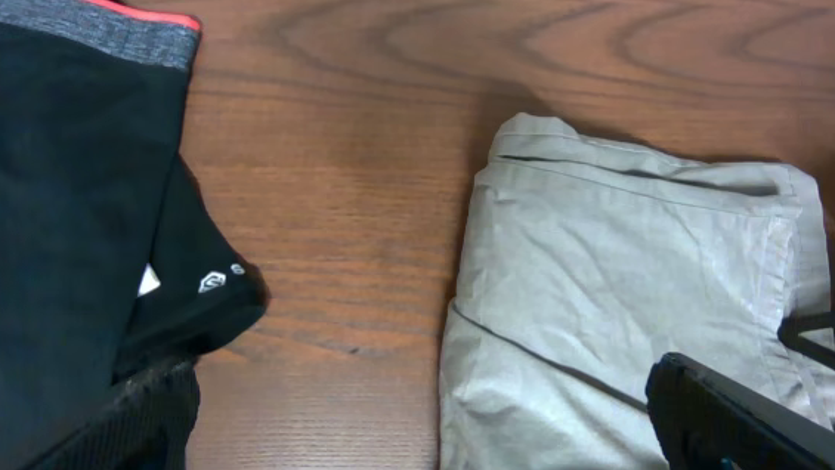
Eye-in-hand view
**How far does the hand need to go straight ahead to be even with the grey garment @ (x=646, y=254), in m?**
0.237 meters.

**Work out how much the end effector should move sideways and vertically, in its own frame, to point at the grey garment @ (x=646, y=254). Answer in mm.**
166 millimeters right; 116 millimeters down.

